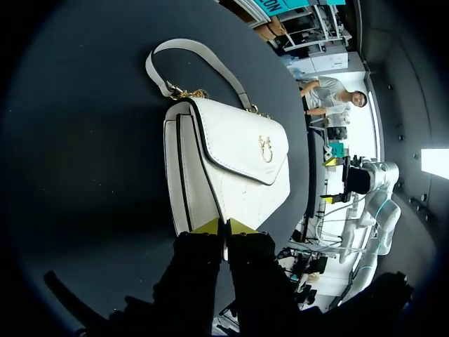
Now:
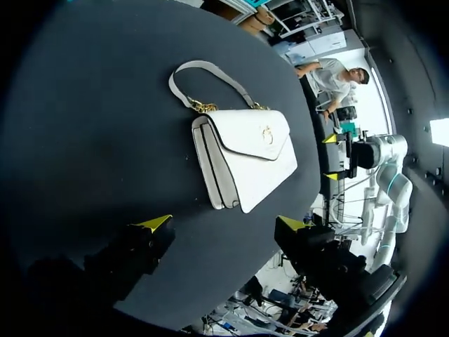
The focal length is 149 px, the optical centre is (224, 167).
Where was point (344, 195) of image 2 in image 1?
[324, 212]
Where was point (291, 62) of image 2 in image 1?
[292, 74]
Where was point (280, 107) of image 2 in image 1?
[281, 119]
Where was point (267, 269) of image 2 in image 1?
hidden
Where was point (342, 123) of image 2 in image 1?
[331, 142]
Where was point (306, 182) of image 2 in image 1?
[296, 201]
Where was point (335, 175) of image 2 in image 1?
[330, 199]
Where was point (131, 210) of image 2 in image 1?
[110, 228]
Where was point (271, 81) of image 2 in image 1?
[277, 92]
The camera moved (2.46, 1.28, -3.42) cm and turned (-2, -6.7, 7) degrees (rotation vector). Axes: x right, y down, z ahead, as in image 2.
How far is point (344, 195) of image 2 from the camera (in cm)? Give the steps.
Same point in image 1: (324, 212)
Lens distortion: too large to triangulate
Estimated depth: about 360.2 cm
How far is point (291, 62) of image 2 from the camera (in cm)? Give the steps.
Same point in image 1: (292, 74)
Lens distortion: too large to triangulate
Estimated depth: about 325.3 cm
